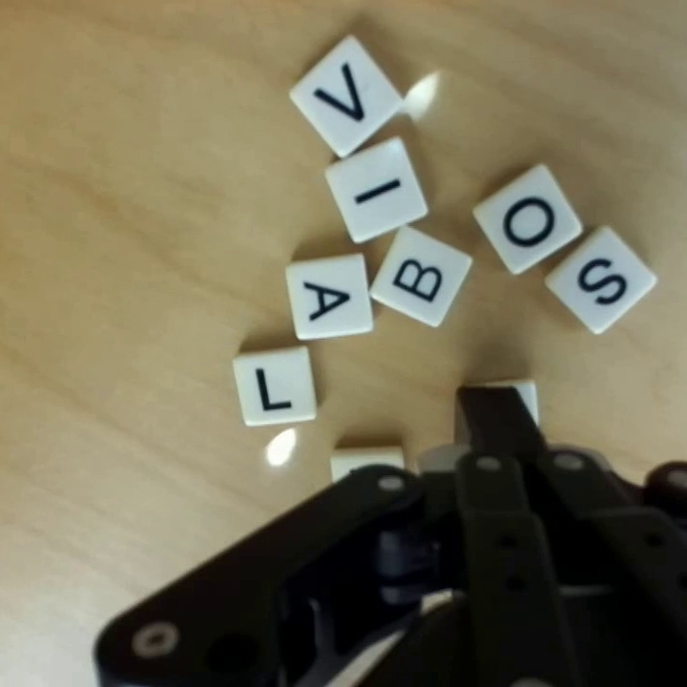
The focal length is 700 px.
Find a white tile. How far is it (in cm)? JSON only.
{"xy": [525, 216], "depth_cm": 15.8}
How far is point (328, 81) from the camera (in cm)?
15.1
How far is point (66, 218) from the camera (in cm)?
16.7
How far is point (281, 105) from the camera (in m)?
0.157
